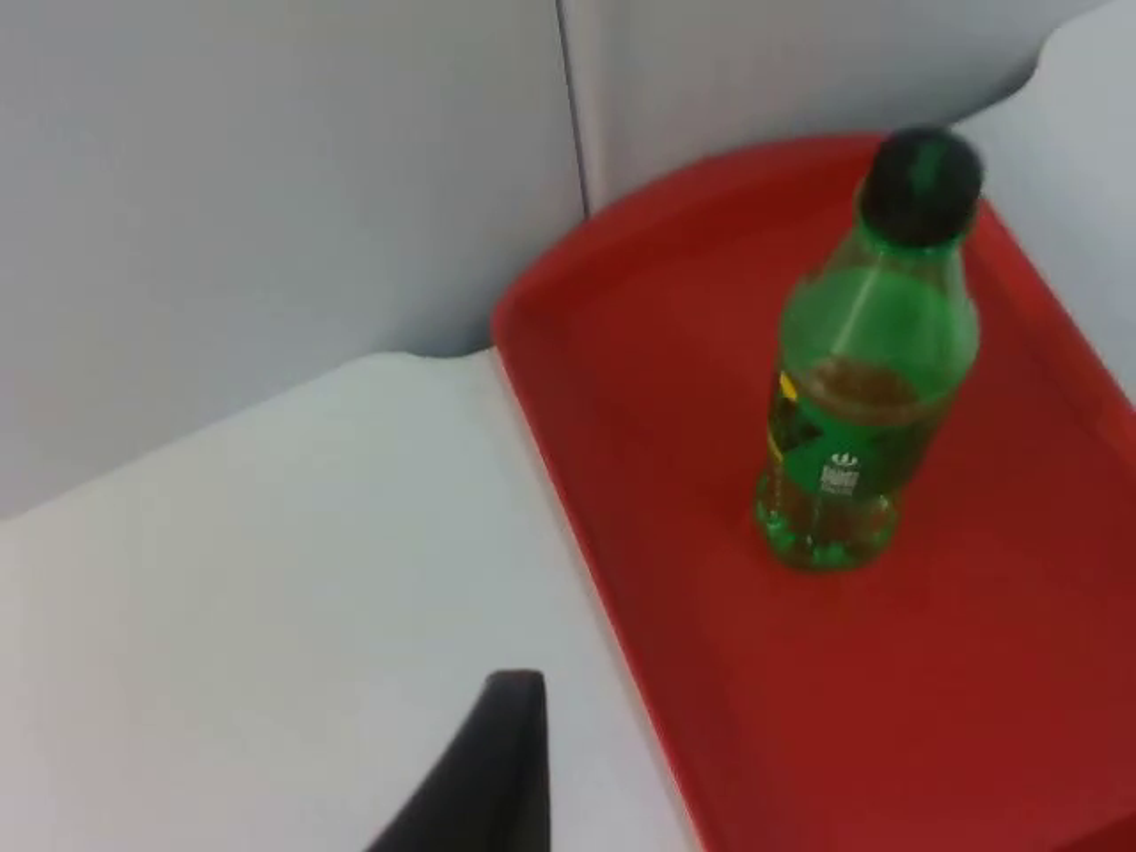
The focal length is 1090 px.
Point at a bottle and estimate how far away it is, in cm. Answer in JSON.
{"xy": [877, 332], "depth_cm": 32.4}
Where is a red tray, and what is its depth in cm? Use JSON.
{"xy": [932, 700], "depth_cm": 45.9}
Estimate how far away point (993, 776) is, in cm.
44.4
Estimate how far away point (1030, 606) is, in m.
0.47
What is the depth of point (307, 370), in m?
0.55
